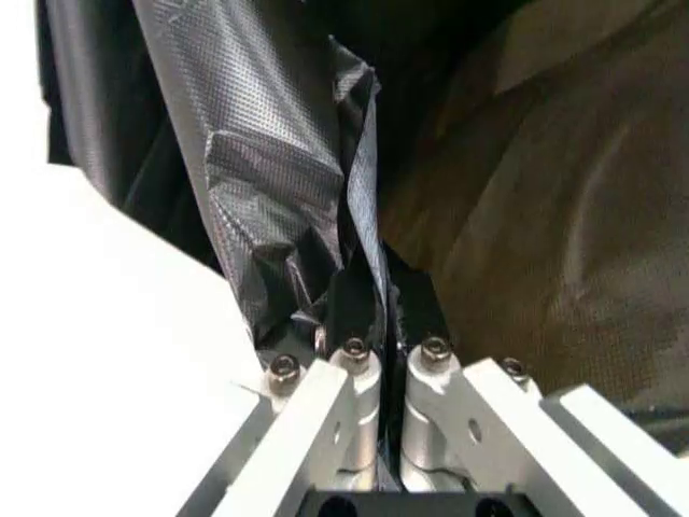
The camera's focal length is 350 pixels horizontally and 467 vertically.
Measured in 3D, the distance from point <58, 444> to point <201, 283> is five inches.
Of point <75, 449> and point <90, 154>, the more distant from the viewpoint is point <75, 449>.
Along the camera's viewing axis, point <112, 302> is nine inches out.
